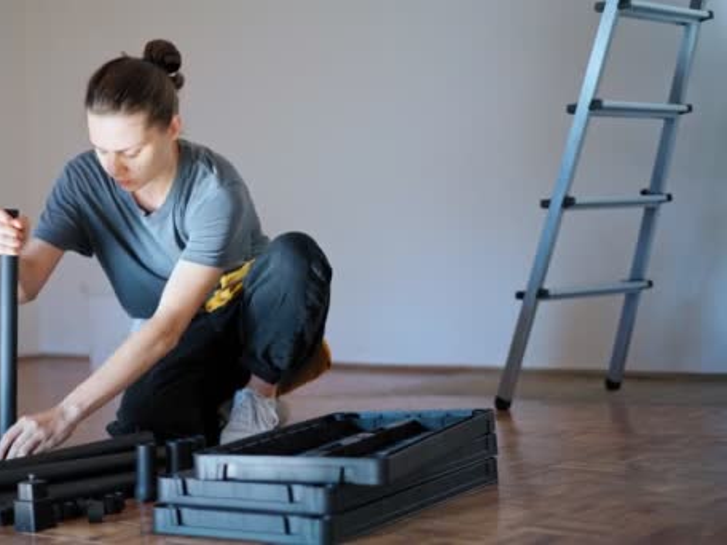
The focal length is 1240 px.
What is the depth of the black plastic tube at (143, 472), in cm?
193.3
